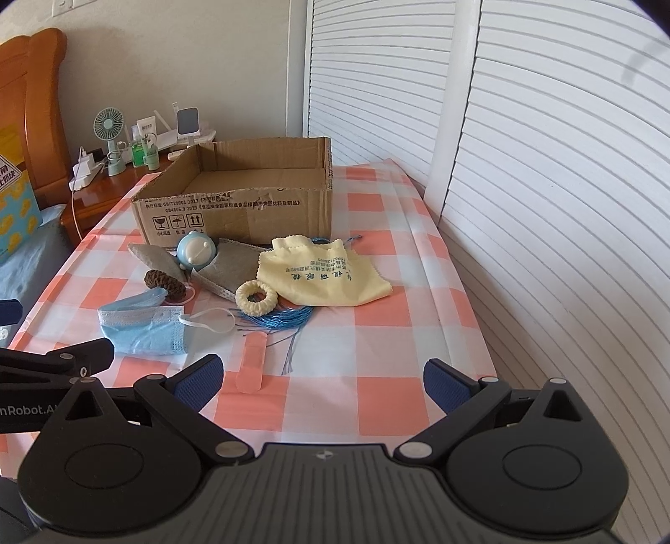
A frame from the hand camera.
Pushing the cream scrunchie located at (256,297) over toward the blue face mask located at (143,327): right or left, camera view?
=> Left
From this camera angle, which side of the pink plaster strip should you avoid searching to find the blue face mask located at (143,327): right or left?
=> Right
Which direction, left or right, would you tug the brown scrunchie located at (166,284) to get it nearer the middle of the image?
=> Right
